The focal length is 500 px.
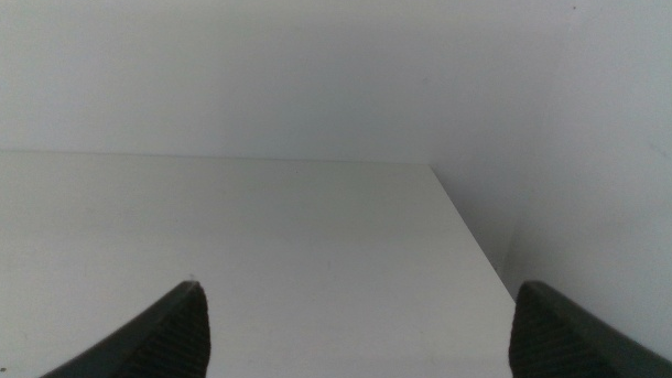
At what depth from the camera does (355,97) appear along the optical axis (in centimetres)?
62.9

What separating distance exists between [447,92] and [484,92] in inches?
1.88

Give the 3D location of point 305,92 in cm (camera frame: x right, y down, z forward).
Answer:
(-3.8, -12.0, 61.8)

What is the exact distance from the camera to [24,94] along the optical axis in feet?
1.93

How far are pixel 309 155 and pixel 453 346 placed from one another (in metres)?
0.35

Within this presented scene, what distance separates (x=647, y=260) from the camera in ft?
1.52

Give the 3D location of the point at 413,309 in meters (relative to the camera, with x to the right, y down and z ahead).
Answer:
(0.065, 0.100, 0.416)

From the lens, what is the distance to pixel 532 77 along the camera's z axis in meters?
0.64

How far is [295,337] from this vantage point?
14.82 inches

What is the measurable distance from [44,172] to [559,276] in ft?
2.02

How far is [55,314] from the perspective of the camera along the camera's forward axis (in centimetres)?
37.4

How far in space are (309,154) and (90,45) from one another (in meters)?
0.28

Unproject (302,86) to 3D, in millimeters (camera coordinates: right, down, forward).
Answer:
(-41, -127, 615)

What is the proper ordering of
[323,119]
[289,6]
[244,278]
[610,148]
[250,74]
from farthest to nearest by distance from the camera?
[323,119] > [250,74] > [289,6] > [610,148] > [244,278]

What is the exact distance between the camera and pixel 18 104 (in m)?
0.59

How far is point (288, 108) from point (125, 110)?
19.8 cm

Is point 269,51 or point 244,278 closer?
point 244,278

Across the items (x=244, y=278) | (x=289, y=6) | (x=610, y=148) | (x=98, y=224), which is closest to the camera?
(x=244, y=278)

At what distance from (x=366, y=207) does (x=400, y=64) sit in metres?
0.19

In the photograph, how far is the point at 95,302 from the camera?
38.9cm

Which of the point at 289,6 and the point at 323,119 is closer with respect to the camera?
the point at 289,6

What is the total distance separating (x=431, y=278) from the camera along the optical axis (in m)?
0.46

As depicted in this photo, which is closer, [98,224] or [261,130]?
[98,224]
